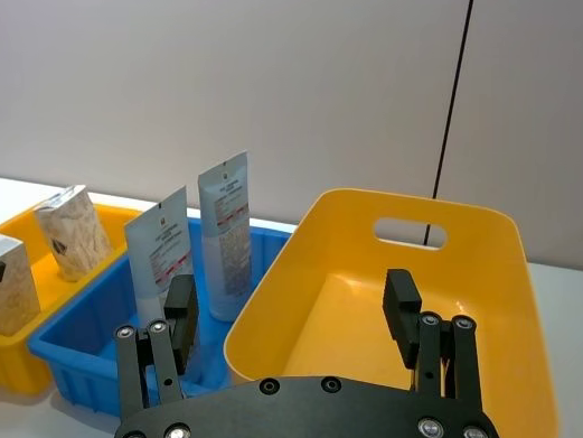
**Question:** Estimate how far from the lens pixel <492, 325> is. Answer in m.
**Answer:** The depth is 0.44 m.

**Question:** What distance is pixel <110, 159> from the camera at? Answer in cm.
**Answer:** Estimated at 73 cm.

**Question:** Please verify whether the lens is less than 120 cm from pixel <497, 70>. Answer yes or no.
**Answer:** Yes

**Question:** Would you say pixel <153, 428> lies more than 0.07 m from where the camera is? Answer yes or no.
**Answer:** Yes

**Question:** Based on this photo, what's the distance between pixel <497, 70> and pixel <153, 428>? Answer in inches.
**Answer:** Estimated: 22 in.

